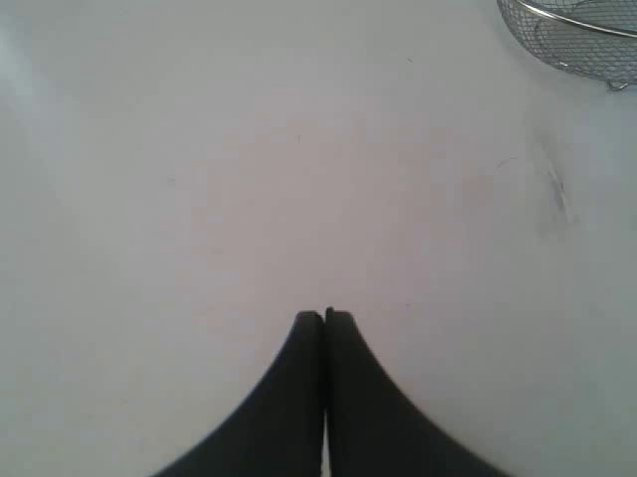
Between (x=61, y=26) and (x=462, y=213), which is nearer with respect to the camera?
(x=462, y=213)

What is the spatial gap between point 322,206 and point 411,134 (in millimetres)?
86

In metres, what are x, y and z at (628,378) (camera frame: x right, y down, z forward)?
(0.136, 0.071, 0.215)

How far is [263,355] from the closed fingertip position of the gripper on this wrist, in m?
0.122

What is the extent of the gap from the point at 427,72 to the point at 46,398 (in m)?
0.322

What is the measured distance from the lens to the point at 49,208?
11.99 inches

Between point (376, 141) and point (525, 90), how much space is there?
11.9 cm

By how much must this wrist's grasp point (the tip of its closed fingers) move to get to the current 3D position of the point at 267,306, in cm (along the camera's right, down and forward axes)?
(-2.7, 1.4, 13.0)

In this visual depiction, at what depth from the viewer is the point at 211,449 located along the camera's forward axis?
0.065 m

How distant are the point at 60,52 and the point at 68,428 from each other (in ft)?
1.112

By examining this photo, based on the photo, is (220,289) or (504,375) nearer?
(504,375)

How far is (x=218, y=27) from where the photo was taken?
44.1 cm

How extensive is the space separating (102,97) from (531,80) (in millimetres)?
323

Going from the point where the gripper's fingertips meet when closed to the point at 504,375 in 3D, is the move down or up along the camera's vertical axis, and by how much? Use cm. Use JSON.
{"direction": "down", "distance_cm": 3.9}

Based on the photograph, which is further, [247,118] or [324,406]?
[247,118]

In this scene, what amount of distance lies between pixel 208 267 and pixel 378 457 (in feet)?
0.707

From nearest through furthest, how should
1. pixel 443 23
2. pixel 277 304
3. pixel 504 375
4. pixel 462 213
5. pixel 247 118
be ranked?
pixel 504 375 → pixel 277 304 → pixel 462 213 → pixel 247 118 → pixel 443 23

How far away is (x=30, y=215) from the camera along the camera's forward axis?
30.2 centimetres

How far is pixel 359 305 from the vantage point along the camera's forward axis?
0.809 ft

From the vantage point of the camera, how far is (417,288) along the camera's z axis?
0.251m

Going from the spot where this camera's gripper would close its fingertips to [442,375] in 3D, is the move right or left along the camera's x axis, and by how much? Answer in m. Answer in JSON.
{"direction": "right", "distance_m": 0.055}

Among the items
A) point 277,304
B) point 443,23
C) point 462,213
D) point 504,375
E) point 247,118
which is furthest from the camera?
point 443,23

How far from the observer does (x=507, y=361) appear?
0.224 metres

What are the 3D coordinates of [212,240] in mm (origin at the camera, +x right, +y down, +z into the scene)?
(-60, 14, 280)

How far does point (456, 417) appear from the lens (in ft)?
0.684

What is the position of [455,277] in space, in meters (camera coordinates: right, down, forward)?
(0.072, 0.032, 0.254)

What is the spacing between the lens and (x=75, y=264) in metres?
0.274
